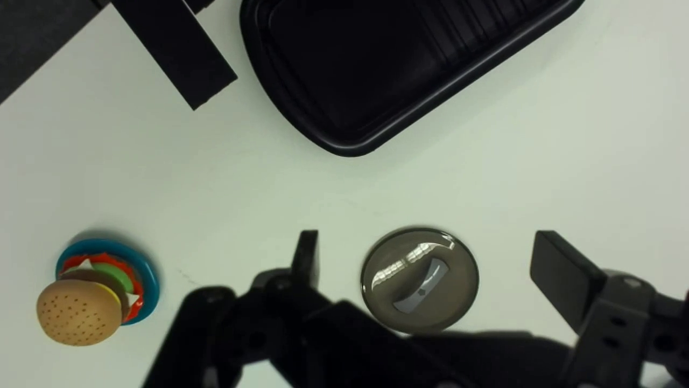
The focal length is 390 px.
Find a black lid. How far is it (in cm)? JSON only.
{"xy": [420, 281], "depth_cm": 38.2}
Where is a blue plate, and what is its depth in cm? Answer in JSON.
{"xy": [152, 285], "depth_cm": 38.8}
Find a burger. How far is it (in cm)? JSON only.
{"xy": [81, 312], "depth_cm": 33.0}
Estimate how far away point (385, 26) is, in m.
0.317
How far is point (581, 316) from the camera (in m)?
0.127
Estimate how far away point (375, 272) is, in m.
0.384
